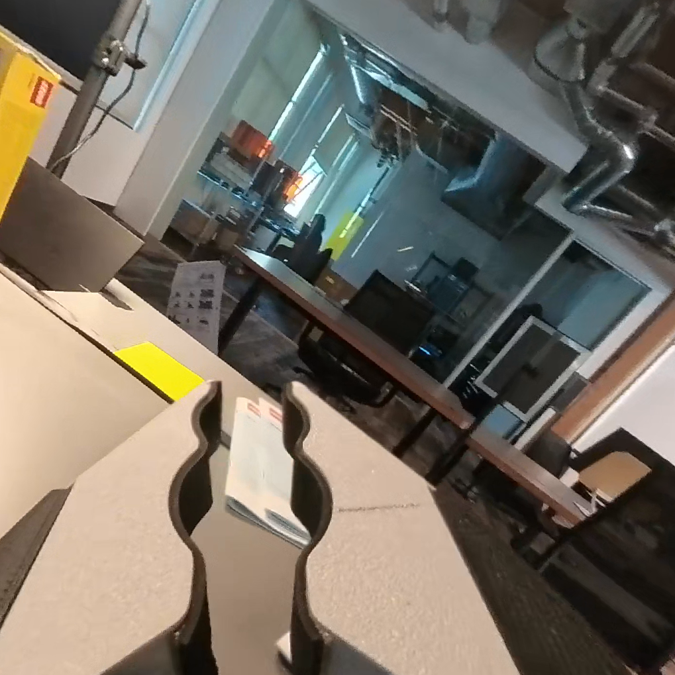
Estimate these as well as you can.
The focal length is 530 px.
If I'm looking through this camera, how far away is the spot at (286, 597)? Maybe 25.7 centimeters.
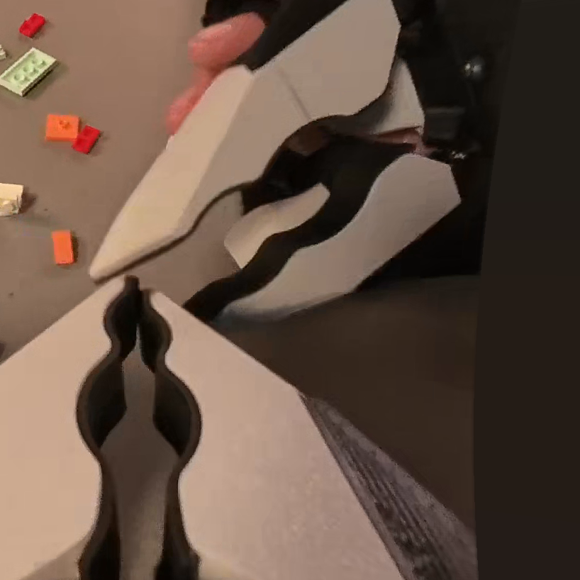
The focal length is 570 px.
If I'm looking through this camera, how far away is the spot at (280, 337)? Maybe 26.2 centimeters.
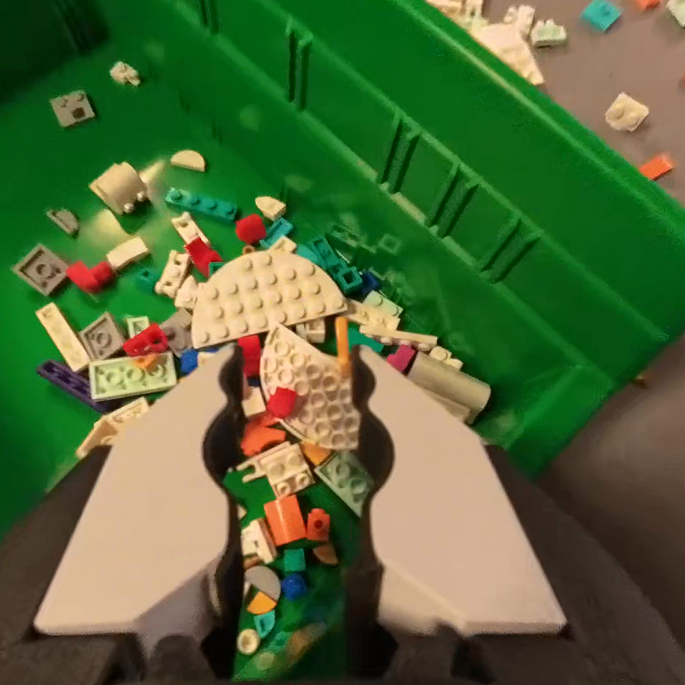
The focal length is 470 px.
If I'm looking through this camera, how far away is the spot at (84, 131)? Maybe 22.6 centimeters.
